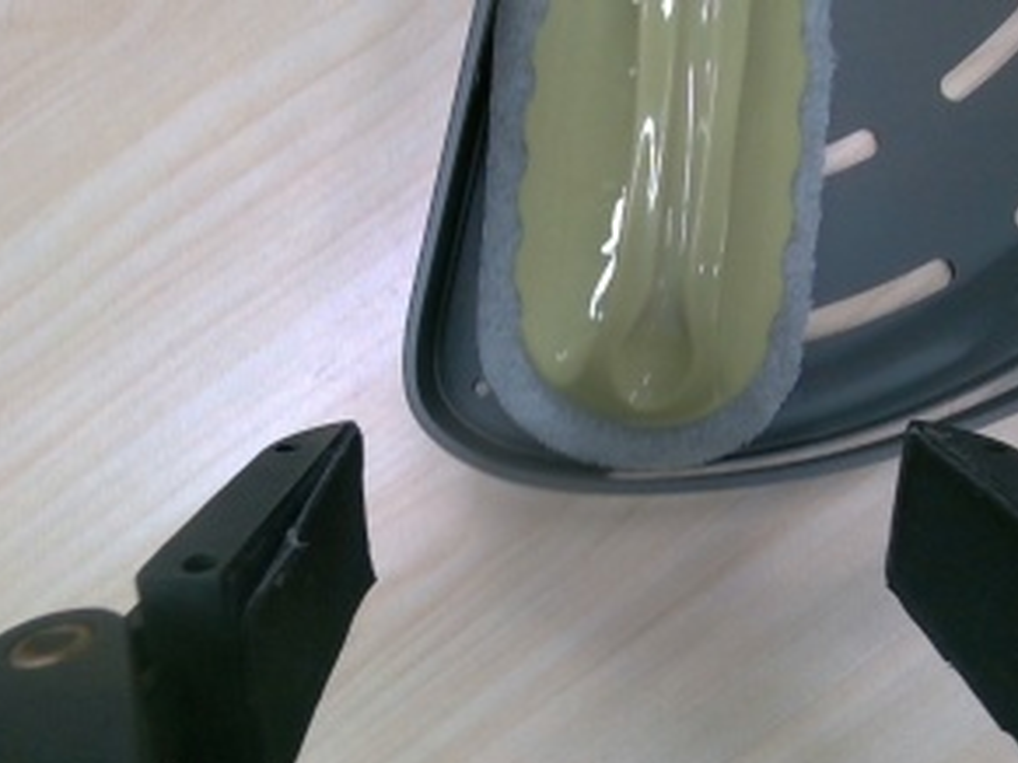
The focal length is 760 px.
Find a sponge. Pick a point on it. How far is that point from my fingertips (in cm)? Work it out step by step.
Where the fingertips would meet: pixel (617, 470), depth ≈ 11.4 cm
Sponge: pixel (659, 96), depth ≈ 15.5 cm
Ahead = object depth − fingertip depth = 15.5 − 11.4 = 4.1 cm
Right of the fingertips ≈ 1.2 cm
Down from the fingertips ≈ -7.4 cm
Total distance = √(ahead² + right² + down²) = √(4.1² + 1.2² + (-7.4)²) = 8.5 cm
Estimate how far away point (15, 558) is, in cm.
20.8
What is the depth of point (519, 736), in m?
0.21
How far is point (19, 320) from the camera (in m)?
0.20
